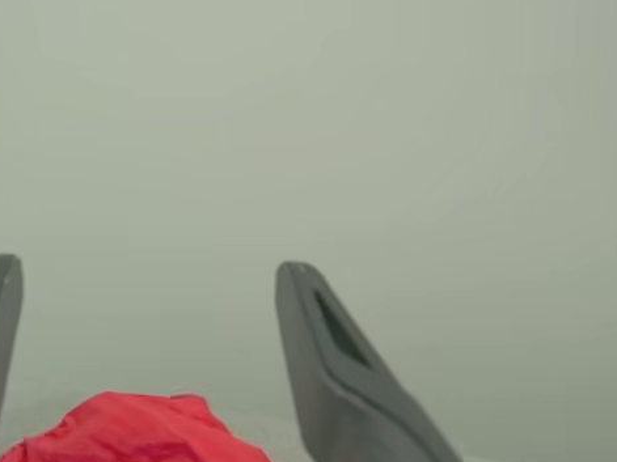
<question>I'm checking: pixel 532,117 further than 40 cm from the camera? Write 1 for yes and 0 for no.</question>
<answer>1</answer>
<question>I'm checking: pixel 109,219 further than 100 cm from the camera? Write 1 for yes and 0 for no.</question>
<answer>0</answer>
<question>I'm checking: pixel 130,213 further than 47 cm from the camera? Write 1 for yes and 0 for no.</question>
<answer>1</answer>
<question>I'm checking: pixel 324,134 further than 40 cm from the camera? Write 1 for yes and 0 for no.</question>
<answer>1</answer>
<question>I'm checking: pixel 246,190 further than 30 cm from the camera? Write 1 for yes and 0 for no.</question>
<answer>1</answer>
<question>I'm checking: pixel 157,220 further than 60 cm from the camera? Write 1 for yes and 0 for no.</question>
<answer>1</answer>
